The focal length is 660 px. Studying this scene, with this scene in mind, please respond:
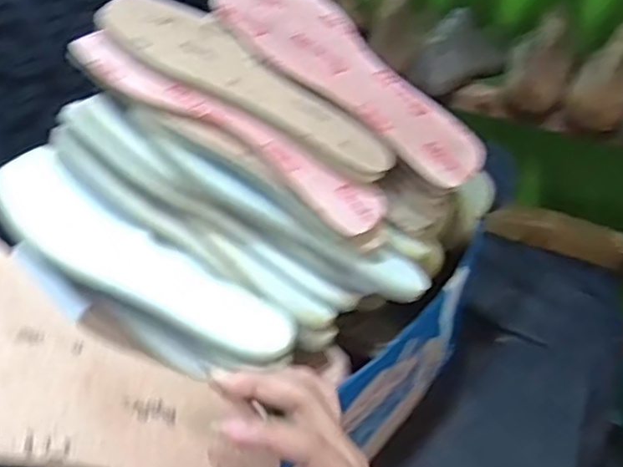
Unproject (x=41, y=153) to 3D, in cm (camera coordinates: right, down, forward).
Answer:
(-19.7, -5.9, 46.3)

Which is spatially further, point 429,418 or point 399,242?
point 429,418

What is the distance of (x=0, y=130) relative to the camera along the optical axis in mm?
712

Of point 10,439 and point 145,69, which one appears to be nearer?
point 10,439

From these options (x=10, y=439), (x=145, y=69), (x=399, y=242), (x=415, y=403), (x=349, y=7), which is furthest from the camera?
(x=349, y=7)

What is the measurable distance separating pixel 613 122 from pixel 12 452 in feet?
2.035

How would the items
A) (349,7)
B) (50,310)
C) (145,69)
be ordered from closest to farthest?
1. (50,310)
2. (145,69)
3. (349,7)

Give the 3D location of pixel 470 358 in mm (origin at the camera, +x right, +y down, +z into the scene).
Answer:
(159, 127, 693)

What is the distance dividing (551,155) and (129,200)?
779mm

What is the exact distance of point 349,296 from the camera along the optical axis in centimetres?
45.6

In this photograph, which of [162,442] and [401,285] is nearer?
[162,442]

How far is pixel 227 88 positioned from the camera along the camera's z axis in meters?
0.440

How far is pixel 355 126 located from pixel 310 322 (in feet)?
0.464

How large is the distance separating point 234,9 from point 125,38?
0.099 metres

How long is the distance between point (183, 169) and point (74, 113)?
88 mm

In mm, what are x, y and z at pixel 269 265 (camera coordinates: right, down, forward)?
(-30, 22, 458)

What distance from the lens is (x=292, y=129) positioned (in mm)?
446

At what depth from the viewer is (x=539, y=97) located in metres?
0.677

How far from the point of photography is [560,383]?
0.684 metres

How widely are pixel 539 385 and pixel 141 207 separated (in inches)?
17.39

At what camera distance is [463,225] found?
1.871 feet

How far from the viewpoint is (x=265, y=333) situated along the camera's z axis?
40.8 centimetres

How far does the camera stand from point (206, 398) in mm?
296
